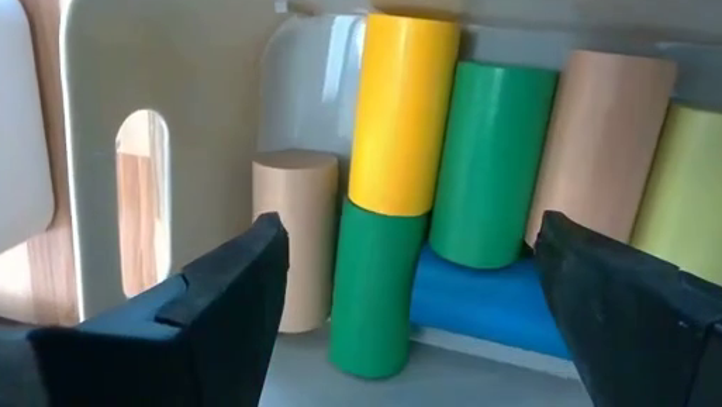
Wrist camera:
Operator: For a two-finger grasp, how wide is the yellow block seen at (410, 54)?
Robot: A grasp on the yellow block seen at (410, 54) requires a jaw opening of about 1.1 inches.
Operator: What's the grasp width for the smooth green cylinder seen at (503, 95)?
Robot: The smooth green cylinder seen at (503, 95) has a width of 1.1 inches.
Operator: So how far away from us is the smooth green cylinder seen at (503, 95) in this picture?
Robot: Measured from the camera, the smooth green cylinder seen at (503, 95) is 5.1 inches away.
Operator: How big is the yellow block seen at (410, 54) along its longest side?
Robot: The longest visible dimension of the yellow block seen at (410, 54) is 2.4 inches.
Operator: What's your best estimate of how long the smooth green cylinder seen at (503, 95) is?
Robot: The longest measurement of the smooth green cylinder seen at (503, 95) is around 2.4 inches.
